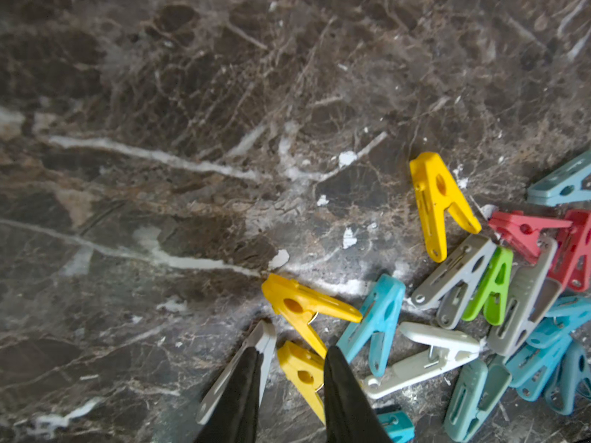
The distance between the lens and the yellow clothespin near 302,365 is 5 in.
